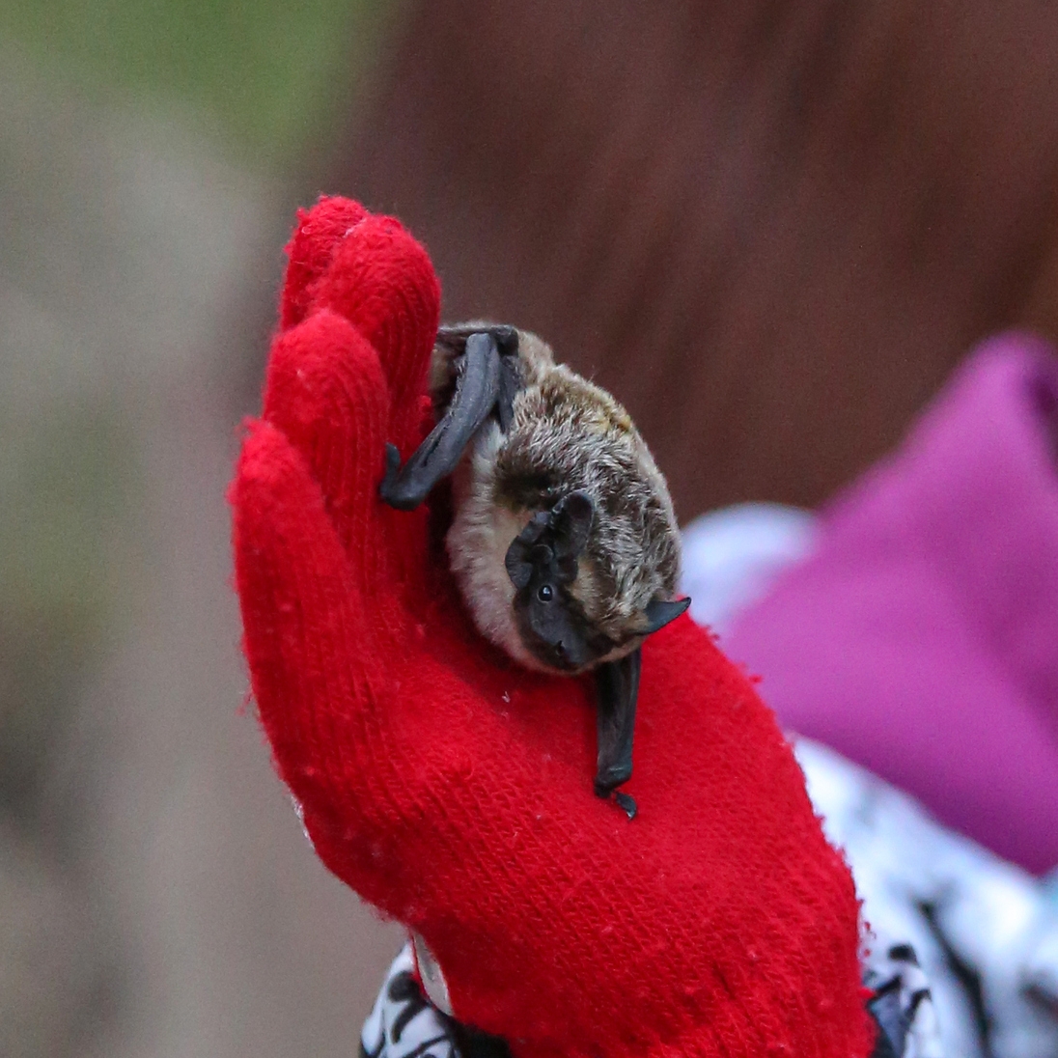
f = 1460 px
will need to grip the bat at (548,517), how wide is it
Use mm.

About 30 mm

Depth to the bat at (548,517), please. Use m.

About 0.191 m

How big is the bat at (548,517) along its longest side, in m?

About 0.069 m

